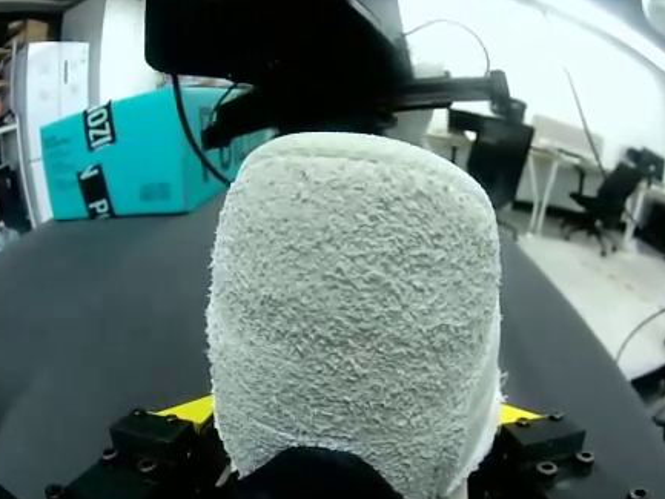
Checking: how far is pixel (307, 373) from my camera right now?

It's about 6.1 cm away.

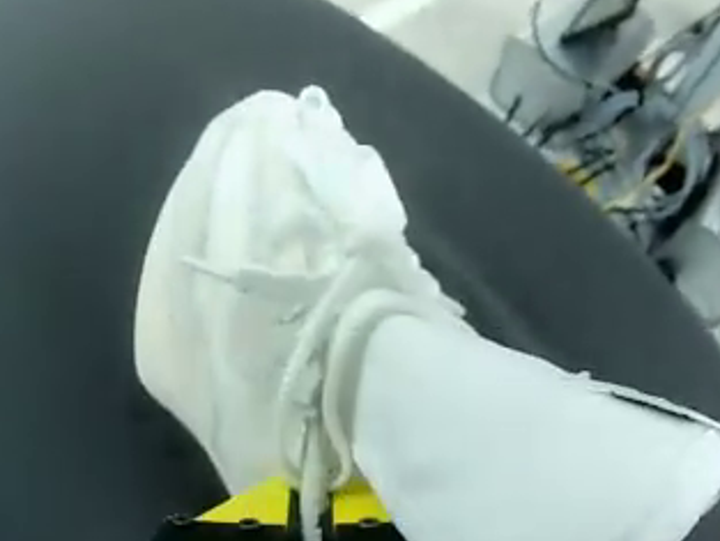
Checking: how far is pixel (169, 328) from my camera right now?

It's about 15.4 cm away.

